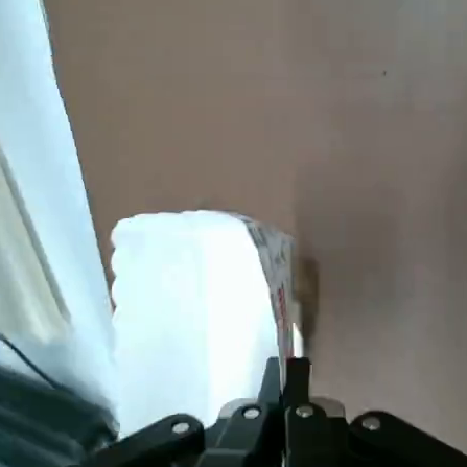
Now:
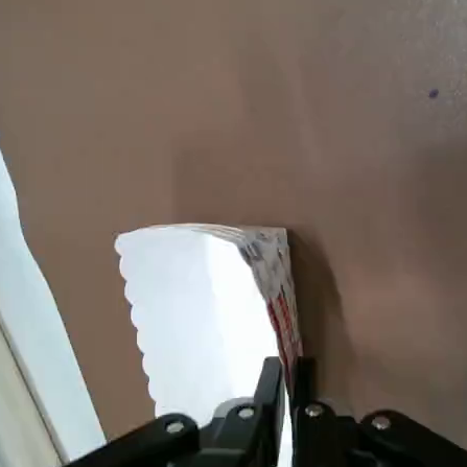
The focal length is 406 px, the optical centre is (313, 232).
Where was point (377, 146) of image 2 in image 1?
[349, 97]
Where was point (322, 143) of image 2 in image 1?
[318, 86]
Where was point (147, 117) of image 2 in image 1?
[200, 31]
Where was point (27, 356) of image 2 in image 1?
[25, 184]
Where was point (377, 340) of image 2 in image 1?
[323, 201]
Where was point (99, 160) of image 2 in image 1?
[149, 48]
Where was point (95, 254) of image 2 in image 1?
[128, 115]
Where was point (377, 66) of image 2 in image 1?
[360, 54]
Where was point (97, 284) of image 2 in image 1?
[124, 138]
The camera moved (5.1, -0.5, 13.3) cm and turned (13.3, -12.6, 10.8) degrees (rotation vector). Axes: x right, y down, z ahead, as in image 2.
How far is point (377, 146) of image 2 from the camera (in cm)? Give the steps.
Same point in image 1: (349, 97)
Lens distortion: small
Without the rotation = (349, 97) rotated by (-13.3, 12.6, -10.8) degrees = (421, 180)
Disparity in x = 421 - 377 = 44 px
Pixels from centre = 421 - 313 = 108 px
Depth = (focal length * move right - pixels from centre * move ahead) / disparity = (406 * 5.1 - 108 * 13.3) / 44 = (2070.6 - 1436.4) / 44 = 634.2 / 44 = 14.4 cm
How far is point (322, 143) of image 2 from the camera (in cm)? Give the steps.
Same point in image 1: (318, 86)
Lens distortion: small
Without the rotation = (318, 86) rotated by (-13.3, 12.6, -10.8) degrees = (388, 177)
Disparity in x = 388 - 322 = 66 px
Pixels from centre = 388 - 313 = 75 px
Depth = (focal length * move right - pixels from centre * move ahead) / disparity = (406 * 5.1 - 75 * 13.3) / 66 = (2070.6 - 997.5) / 66 = 1073.1 / 66 = 16.3 cm
